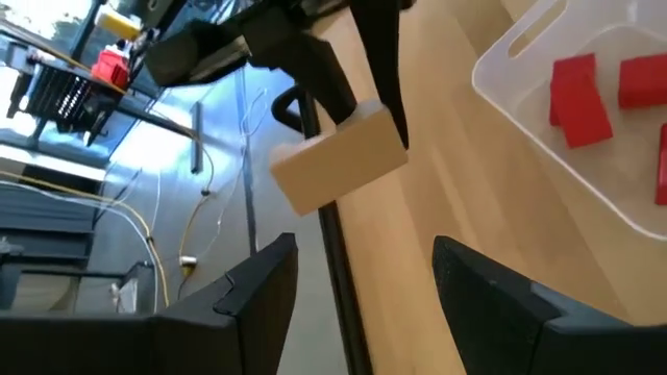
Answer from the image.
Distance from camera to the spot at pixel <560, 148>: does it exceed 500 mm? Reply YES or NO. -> NO.
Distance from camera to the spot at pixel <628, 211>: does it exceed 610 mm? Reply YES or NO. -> NO.
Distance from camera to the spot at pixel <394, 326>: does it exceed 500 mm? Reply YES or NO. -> NO.
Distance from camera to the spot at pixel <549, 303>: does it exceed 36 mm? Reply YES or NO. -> YES.
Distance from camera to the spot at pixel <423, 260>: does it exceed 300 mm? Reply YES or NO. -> YES.
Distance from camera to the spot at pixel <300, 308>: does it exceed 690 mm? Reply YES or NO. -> YES.
